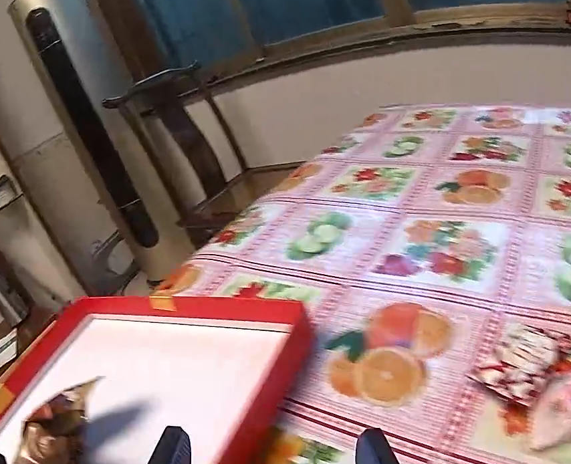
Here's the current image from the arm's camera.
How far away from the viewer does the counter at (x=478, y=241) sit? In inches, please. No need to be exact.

13in.

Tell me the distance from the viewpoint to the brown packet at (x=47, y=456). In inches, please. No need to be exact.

7in.

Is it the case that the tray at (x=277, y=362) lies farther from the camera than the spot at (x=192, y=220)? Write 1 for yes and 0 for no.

0

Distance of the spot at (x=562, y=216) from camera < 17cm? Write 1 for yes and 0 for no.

0

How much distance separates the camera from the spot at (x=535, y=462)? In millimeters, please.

147mm.

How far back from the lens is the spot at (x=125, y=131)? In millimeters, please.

1817mm.

